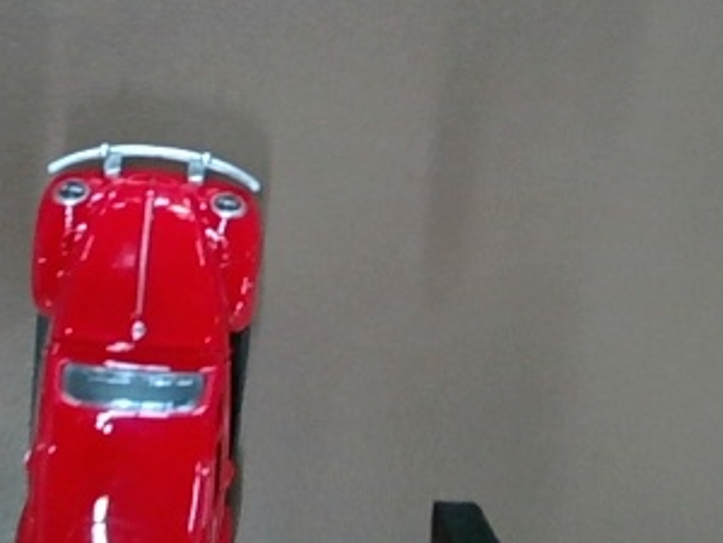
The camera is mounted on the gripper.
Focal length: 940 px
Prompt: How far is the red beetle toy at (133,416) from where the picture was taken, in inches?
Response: 6.8

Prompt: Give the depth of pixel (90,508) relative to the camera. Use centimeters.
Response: 17.5

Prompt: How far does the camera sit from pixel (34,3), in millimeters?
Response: 180

